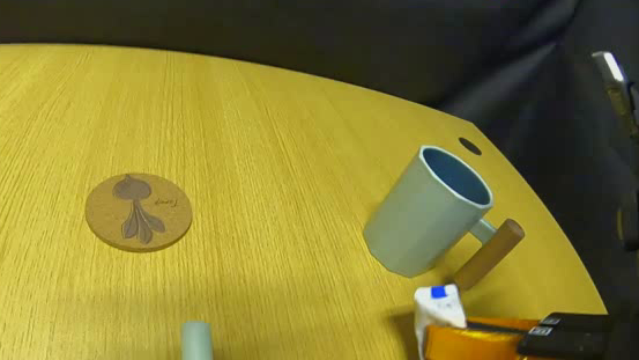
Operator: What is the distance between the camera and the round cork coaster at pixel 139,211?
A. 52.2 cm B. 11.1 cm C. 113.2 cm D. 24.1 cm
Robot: D. 24.1 cm
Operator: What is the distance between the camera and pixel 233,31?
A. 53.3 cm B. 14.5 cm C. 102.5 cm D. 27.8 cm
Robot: A. 53.3 cm
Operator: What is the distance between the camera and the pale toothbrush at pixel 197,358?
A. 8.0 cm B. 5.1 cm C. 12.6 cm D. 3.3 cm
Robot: C. 12.6 cm
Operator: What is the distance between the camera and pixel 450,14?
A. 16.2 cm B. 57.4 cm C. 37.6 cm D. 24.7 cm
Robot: B. 57.4 cm
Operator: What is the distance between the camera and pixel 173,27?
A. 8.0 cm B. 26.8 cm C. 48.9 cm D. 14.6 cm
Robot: C. 48.9 cm
